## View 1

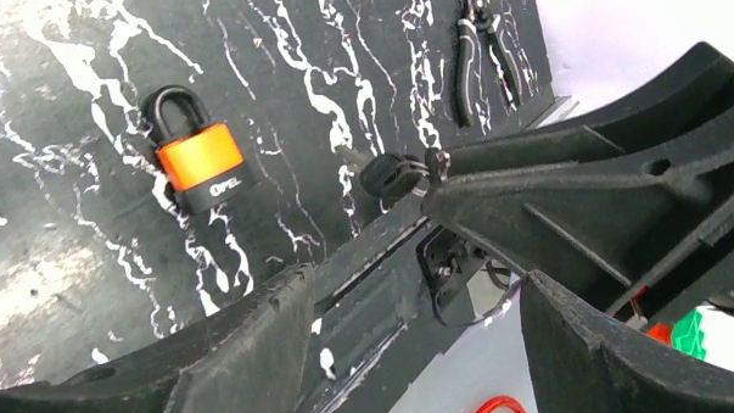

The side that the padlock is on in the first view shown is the left.
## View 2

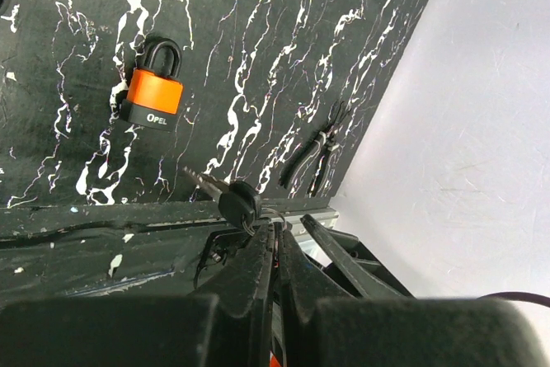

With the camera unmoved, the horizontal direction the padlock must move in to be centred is right.
